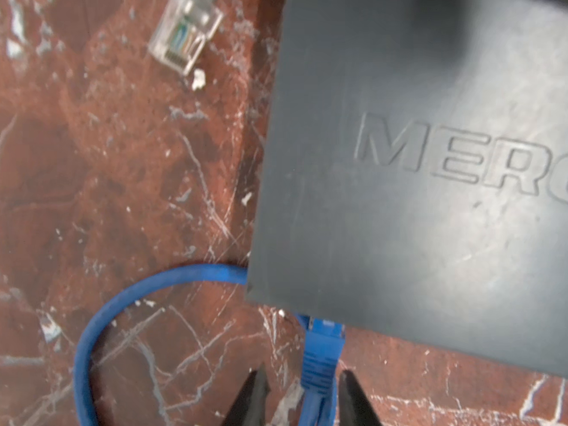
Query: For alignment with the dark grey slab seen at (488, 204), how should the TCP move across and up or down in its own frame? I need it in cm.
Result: Shift 5.0 centimeters to the right and 5.7 centimeters up.
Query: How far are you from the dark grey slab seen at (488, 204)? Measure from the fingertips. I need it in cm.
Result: 7.7 centimeters in a straight line.
